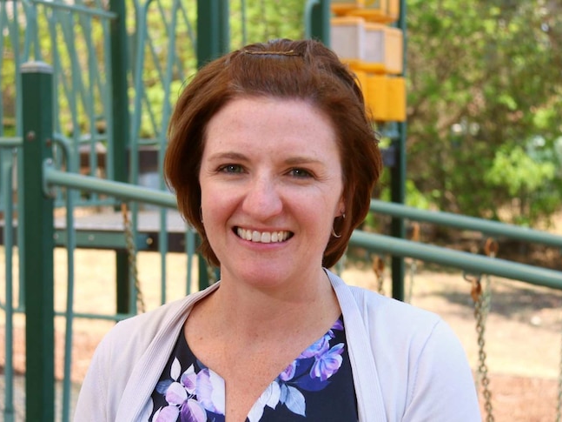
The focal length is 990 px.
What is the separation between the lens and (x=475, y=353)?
317 inches

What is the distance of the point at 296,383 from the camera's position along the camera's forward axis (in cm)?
148

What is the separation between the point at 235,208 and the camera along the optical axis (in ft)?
4.87

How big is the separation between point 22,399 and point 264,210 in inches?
112

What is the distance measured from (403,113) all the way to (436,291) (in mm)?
5070

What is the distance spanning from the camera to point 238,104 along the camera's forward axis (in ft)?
4.84

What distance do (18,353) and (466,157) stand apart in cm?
669

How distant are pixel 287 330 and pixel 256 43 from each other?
1.48 feet

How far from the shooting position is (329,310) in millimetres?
1564

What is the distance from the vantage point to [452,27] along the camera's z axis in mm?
11763

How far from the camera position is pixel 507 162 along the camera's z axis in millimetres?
11923

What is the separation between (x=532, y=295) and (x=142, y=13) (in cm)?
721

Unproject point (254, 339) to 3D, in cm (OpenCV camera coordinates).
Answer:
(-4, 20, 155)

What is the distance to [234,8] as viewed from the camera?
39.9 feet

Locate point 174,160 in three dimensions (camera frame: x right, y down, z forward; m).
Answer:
(-0.18, -0.08, 1.62)

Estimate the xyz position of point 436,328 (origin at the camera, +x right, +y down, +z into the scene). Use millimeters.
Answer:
(224, 169, 1432)

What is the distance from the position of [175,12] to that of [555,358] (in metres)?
4.81

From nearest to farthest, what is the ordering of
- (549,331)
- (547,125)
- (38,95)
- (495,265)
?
(495,265), (38,95), (549,331), (547,125)

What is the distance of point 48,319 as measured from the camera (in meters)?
2.82

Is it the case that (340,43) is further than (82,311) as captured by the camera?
No

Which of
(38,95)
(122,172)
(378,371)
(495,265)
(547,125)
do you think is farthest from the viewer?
(547,125)

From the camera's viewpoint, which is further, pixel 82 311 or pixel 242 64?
pixel 82 311

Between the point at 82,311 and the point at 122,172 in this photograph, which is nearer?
the point at 122,172
